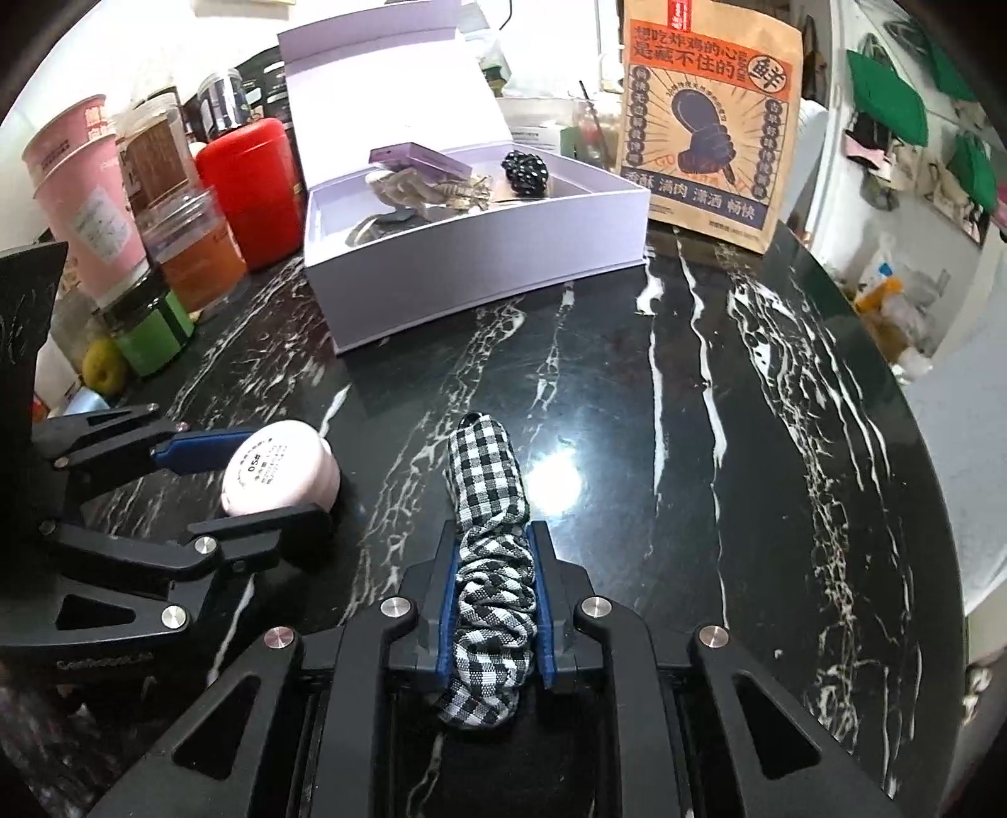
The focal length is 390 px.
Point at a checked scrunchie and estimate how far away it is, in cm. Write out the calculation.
Location: (488, 535)
Edges: (456, 571), (534, 573)
Size in pixels = √((534 - 456)² + (573 - 571)²) = 78 px
Physical size ≈ 2.0 cm
Depth = focal length · physical size / size in pixels = 390 · 2.0 / 78 = 10.0 cm
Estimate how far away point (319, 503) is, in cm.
13.2
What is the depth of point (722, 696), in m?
0.048
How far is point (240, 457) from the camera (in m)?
0.132
